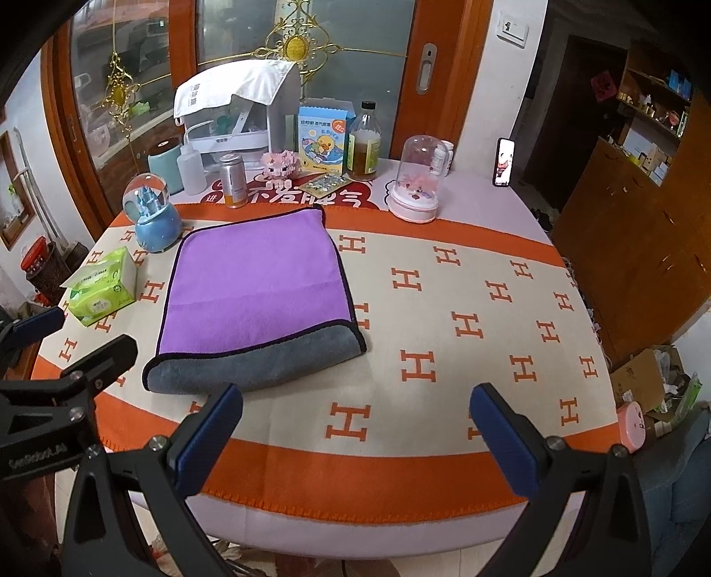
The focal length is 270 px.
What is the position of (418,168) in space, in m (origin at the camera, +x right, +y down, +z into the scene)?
(0.118, -0.258, 0.458)

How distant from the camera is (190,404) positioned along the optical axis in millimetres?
281

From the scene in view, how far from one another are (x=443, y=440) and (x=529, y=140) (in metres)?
3.684

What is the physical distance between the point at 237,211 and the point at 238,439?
0.442 meters

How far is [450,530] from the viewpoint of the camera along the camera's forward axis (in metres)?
0.219

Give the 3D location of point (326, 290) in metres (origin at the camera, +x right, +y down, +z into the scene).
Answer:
(-0.044, -0.022, 0.402)

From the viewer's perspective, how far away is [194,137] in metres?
0.512

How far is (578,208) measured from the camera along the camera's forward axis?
1511 mm

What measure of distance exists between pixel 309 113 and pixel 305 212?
0.884 feet

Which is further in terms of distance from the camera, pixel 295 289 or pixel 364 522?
pixel 295 289

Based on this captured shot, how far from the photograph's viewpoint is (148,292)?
0.371 m

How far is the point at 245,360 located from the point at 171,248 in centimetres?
30.8

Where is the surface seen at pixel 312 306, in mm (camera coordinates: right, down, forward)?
(-62, 3, 382)

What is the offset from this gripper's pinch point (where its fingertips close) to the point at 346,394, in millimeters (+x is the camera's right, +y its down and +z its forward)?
(-13, 72, 187)

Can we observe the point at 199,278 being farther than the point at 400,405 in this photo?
Yes

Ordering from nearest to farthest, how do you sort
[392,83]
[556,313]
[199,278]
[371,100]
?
1. [199,278]
2. [556,313]
3. [392,83]
4. [371,100]

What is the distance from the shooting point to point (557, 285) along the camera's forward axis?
47.6 cm

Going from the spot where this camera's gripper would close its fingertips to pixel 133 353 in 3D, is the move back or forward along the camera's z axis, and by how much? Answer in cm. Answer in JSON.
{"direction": "back", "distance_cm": 1.9}

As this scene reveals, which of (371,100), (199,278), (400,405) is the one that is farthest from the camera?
(371,100)

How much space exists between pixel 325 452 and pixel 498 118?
0.901 metres

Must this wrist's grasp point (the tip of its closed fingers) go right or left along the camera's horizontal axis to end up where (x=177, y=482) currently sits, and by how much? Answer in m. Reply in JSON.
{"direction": "left", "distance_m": 0.057}

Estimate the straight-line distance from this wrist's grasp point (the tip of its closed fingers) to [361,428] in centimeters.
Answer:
19.5

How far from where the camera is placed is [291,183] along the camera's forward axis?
59.4cm

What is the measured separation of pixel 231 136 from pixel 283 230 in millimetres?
335

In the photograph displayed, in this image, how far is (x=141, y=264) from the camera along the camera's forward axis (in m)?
0.406

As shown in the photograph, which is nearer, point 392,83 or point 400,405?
point 400,405

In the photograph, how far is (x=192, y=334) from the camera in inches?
13.15
